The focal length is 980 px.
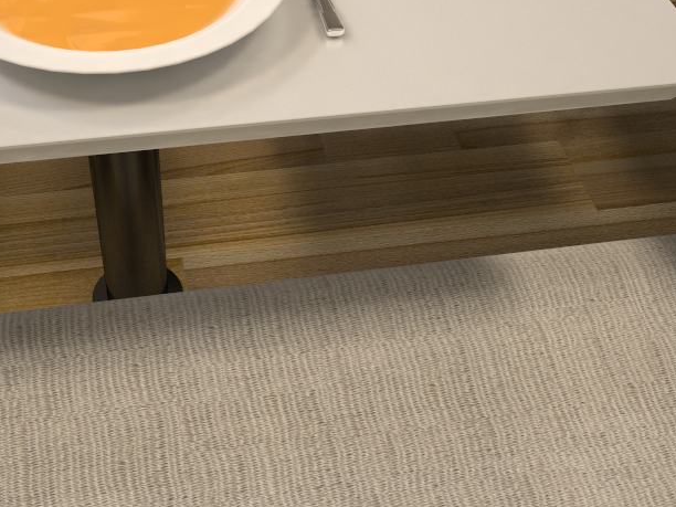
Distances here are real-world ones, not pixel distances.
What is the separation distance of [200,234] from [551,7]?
0.94 meters

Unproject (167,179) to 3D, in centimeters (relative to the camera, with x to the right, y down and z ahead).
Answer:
(-32, -14, 180)

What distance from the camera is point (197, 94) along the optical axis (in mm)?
781

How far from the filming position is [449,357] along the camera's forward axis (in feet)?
3.12

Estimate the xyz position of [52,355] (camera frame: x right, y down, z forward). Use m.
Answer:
(-0.27, 0.09, 0.89)

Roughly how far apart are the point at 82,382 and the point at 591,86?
1.69 feet

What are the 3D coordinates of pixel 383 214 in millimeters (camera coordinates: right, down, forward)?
(82, -70, 1785)

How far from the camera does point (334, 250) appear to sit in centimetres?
172

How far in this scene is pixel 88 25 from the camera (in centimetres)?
80

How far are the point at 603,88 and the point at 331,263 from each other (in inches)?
35.8

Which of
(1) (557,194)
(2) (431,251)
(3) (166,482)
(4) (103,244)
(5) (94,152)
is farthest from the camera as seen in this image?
(1) (557,194)

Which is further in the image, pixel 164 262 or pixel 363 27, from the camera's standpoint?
pixel 164 262

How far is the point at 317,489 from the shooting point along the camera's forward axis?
87 cm

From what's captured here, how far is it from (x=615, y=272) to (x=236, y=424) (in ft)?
1.38

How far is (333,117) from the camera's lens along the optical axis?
0.78 meters

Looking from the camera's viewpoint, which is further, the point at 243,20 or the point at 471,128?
the point at 471,128

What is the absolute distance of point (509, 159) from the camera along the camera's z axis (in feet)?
6.28

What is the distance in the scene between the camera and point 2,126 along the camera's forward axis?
2.42 feet

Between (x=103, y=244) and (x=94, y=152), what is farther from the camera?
(x=103, y=244)

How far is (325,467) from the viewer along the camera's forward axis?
34.7 inches

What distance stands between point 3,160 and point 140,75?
5.1 inches

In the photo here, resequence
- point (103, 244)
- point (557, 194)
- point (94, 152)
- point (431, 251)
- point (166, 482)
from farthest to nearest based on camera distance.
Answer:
point (557, 194), point (431, 251), point (103, 244), point (166, 482), point (94, 152)

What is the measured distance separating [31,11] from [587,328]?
60 cm
